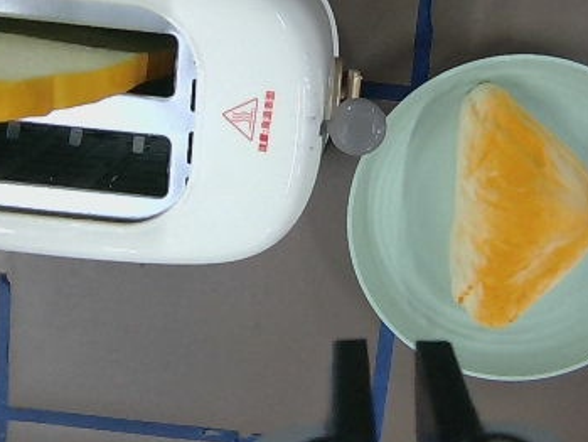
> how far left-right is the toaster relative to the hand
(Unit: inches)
left 2.7 inches
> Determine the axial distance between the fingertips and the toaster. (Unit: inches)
6.3 inches
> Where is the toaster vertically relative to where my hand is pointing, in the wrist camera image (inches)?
up 0.6 inches
